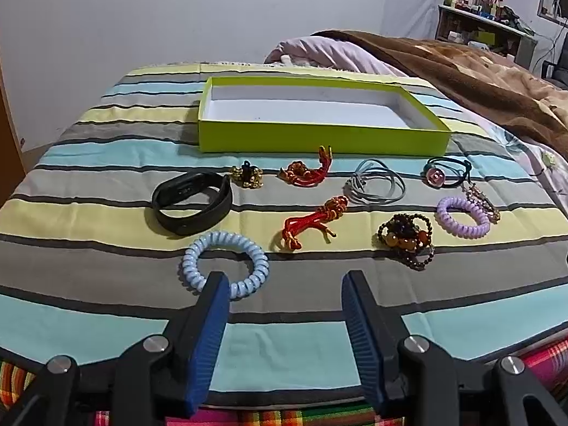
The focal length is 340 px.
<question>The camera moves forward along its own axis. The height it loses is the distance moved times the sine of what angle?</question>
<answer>40°.</answer>
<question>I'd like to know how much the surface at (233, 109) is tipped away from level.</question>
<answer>1°.</answer>
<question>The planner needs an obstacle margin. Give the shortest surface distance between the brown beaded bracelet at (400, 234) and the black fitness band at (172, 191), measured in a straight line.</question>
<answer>11 centimetres.</answer>
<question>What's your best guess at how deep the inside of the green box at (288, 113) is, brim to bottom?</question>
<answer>3 centimetres.</answer>
